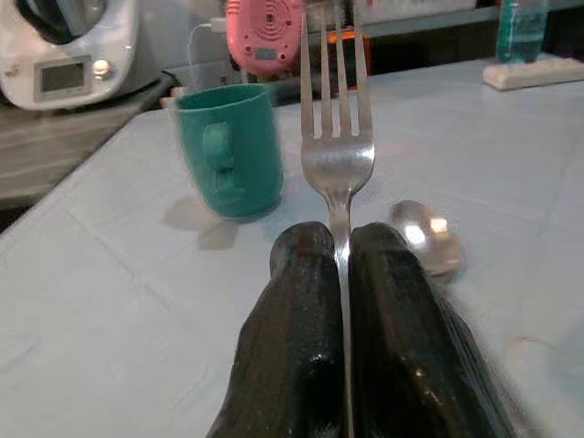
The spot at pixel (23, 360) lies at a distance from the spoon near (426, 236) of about 240 mm.
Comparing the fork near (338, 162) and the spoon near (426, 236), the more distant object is the spoon.
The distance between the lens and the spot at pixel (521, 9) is 635 mm.
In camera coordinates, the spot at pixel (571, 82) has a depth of 550 mm.
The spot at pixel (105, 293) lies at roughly 274 mm from the camera.
